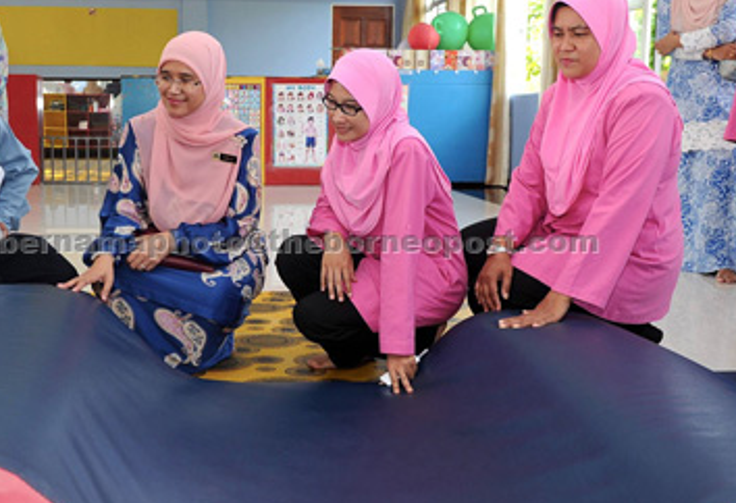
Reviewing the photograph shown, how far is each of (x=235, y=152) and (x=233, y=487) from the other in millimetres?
1061

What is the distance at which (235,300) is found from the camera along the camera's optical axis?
2.27 meters

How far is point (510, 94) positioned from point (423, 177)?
6059 mm

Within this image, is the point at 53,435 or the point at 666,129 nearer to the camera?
the point at 53,435

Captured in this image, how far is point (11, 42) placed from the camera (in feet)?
36.6

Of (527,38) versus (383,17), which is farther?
(383,17)

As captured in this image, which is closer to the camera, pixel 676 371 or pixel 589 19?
pixel 676 371

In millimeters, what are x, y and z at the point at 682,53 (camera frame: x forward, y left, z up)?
(4021, -1380, 875)

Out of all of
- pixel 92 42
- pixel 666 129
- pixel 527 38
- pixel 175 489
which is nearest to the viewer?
pixel 175 489

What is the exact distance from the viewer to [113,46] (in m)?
11.3

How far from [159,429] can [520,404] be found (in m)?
0.64

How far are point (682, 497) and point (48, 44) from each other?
11.4m

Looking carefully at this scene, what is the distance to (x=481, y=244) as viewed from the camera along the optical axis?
2.24 m

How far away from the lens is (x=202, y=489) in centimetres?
140

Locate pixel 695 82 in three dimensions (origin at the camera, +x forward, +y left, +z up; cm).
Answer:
(400, -142, 74)

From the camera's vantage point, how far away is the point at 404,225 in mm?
1956

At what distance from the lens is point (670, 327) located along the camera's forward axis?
2.97m

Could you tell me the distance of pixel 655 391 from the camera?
4.65ft

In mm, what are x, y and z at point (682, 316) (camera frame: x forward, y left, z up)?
(3132, -1072, -224)

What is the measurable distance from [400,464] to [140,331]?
0.97m

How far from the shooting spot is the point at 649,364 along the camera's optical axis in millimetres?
1521

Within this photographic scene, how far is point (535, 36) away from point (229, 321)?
21.0 feet

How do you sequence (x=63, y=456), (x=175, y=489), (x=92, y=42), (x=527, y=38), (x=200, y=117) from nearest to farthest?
(x=63, y=456)
(x=175, y=489)
(x=200, y=117)
(x=527, y=38)
(x=92, y=42)
